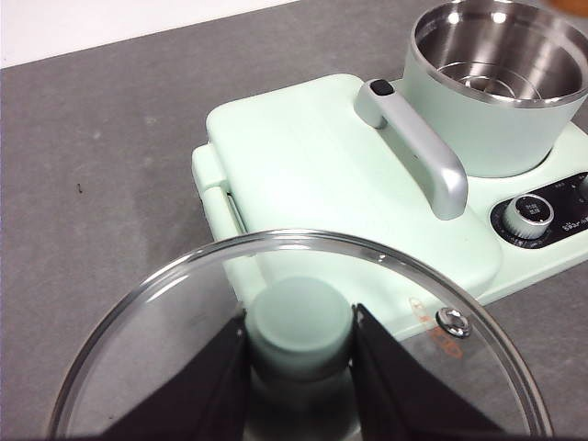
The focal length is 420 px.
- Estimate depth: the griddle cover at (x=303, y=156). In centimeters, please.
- 35.8 cm
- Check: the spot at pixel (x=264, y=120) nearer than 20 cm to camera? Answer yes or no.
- no
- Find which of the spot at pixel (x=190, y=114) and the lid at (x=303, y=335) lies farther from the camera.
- the spot at pixel (x=190, y=114)
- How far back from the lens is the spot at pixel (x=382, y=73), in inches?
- 22.7 in
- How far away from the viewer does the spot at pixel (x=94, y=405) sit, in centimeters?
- 14.0 cm
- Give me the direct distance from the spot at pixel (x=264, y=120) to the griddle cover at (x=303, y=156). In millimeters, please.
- 60 mm
